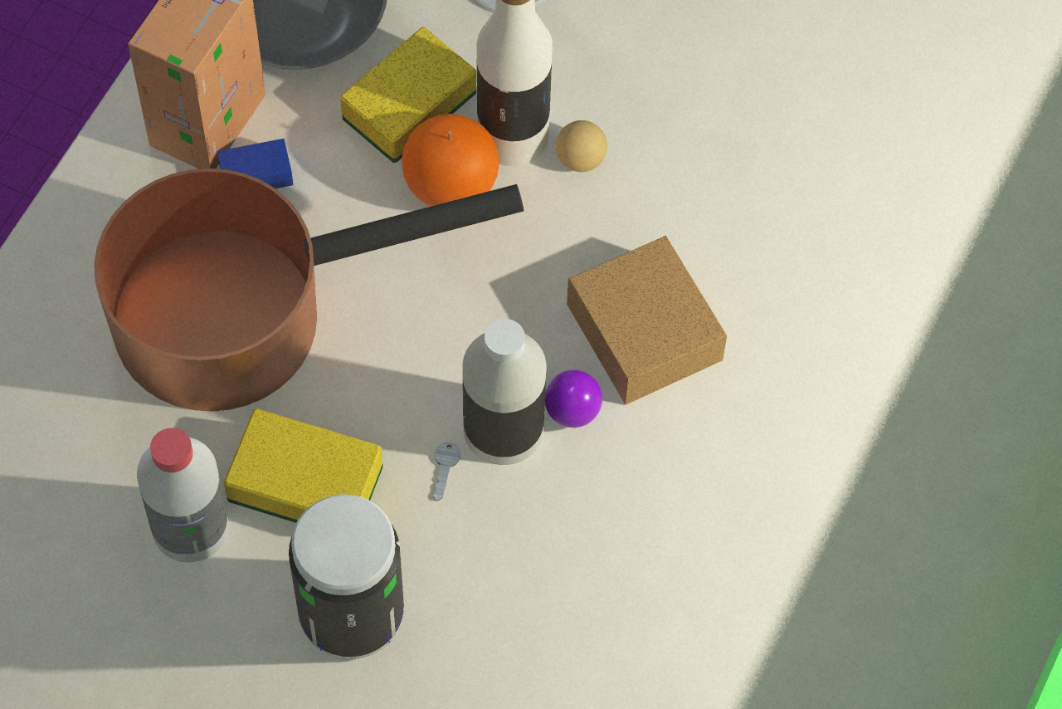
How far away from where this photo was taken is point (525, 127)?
2202 mm

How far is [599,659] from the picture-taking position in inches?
80.99

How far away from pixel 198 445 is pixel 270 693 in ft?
0.648

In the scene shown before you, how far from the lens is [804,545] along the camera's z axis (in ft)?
6.898

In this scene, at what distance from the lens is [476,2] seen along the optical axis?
2323mm

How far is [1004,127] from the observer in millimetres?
2278

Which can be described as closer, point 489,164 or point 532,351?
point 532,351

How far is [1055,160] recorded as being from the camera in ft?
7.428

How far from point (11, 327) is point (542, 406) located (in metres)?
0.443

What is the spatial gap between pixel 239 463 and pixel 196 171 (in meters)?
0.237

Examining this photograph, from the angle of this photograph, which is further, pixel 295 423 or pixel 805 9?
pixel 805 9

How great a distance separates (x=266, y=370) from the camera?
2114mm

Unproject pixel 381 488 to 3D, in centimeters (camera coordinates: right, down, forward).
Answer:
(-11.7, 10.5, 211.9)

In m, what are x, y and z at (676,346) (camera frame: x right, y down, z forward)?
(0.115, -0.006, 2.129)

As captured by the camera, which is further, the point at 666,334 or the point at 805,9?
the point at 805,9

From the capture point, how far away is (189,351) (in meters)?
2.166

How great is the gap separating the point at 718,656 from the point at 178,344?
499 mm
